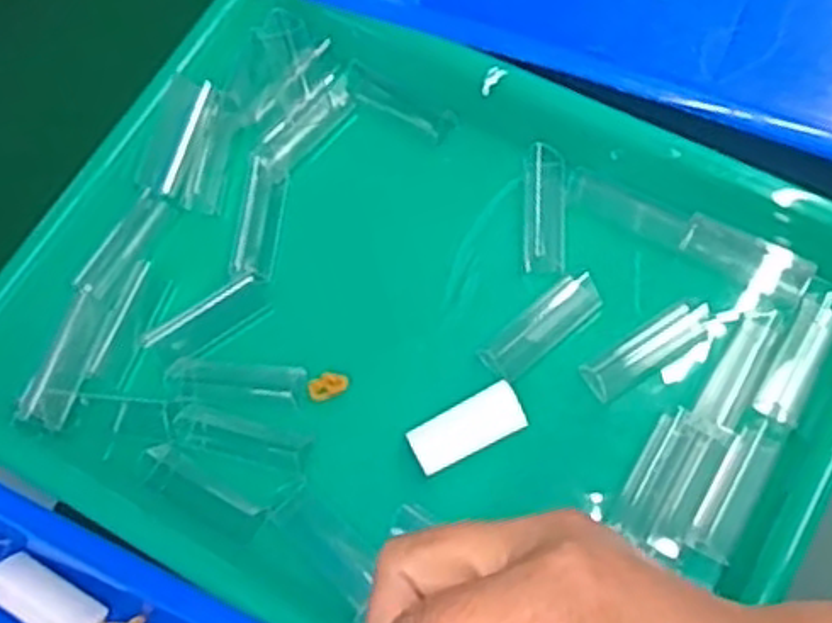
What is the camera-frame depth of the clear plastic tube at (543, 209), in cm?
43.3
